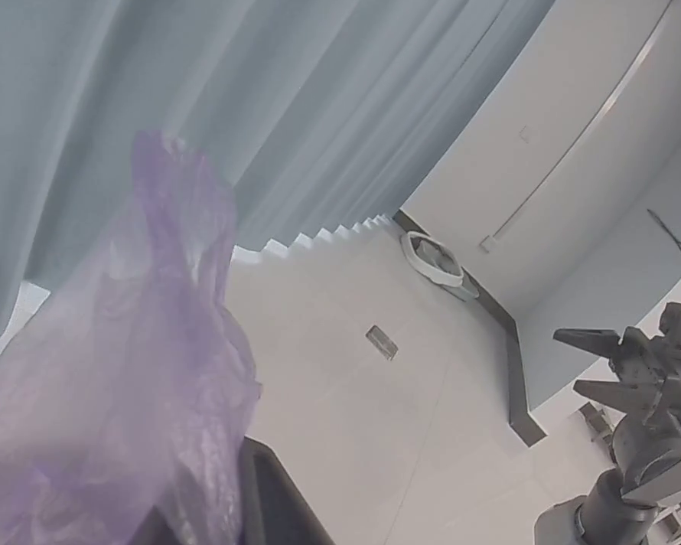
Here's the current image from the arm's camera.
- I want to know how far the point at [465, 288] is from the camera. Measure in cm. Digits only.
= 227.8
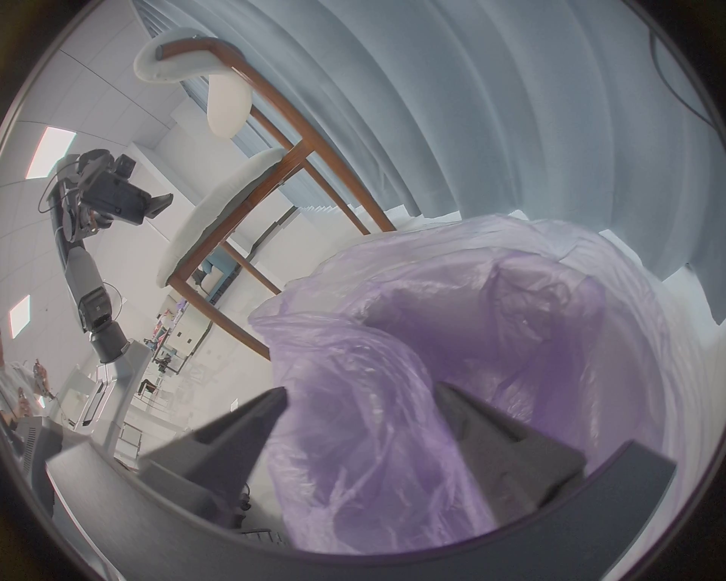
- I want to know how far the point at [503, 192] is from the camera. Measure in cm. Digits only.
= 32.5
